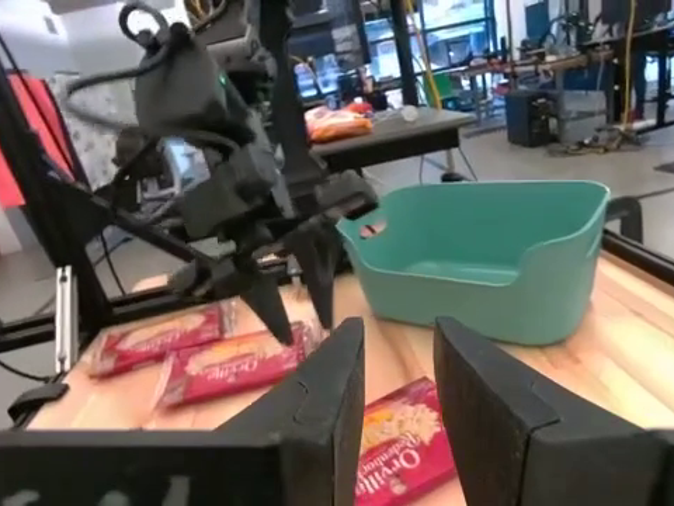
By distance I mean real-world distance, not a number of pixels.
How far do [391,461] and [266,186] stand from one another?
217 mm

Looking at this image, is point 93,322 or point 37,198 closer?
point 37,198

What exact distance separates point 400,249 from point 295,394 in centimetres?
56.4

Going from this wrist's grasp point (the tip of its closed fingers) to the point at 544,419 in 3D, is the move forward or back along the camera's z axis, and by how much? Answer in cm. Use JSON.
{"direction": "back", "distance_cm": 4.9}

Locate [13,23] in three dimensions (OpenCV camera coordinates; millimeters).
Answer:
(-2993, -2130, 4351)

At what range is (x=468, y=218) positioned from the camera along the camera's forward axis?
0.600 m

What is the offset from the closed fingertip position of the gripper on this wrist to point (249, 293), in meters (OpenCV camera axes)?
(-0.084, 0.012, 0.252)

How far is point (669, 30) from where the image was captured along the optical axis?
3.646 m

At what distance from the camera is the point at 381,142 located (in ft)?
3.178

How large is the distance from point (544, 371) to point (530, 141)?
4.668m

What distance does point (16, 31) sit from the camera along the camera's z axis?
4369 millimetres

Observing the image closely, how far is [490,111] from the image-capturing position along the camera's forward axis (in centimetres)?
509.8

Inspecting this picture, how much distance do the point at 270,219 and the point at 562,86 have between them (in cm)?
478.1

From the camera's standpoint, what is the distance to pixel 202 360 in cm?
52.0

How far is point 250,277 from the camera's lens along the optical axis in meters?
0.365

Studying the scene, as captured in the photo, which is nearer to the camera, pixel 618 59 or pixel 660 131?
pixel 618 59

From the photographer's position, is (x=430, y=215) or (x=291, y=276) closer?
(x=430, y=215)

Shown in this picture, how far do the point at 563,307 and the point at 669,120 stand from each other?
4.806 m

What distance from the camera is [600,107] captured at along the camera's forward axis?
4135 mm

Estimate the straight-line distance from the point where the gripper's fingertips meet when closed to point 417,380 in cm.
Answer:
32.4

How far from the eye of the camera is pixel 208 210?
31.2 cm

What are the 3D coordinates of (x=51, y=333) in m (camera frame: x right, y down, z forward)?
(-0.431, 0.122, 0.703)

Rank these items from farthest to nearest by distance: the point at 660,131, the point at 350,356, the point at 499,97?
1. the point at 499,97
2. the point at 660,131
3. the point at 350,356

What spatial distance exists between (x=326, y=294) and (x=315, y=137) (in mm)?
706

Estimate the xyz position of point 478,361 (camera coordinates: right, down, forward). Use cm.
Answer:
(2.5, 1.9, 7.9)

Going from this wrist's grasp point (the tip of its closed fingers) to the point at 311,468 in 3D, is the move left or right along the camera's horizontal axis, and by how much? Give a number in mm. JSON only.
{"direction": "left", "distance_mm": 19}

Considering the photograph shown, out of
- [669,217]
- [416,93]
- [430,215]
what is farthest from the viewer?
[669,217]
